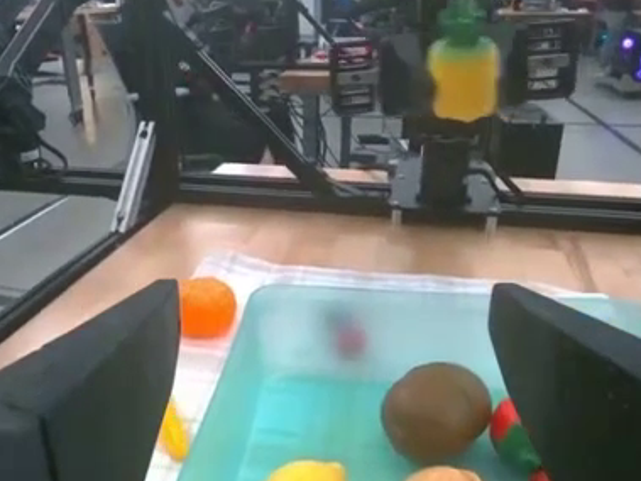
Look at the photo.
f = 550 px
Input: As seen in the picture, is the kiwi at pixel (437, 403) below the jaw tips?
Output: Yes
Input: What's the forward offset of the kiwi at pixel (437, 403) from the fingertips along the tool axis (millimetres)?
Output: About 151 millimetres
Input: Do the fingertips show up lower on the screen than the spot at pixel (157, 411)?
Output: No
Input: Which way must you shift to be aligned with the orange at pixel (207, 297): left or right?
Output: Left
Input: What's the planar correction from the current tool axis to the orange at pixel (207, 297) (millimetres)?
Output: Left by 69 millimetres; down by 144 millimetres
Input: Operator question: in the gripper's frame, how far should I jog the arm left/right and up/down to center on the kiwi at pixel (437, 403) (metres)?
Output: Right by 0.074 metres; down by 0.139 metres
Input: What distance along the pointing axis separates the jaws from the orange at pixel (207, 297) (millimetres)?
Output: About 285 millimetres
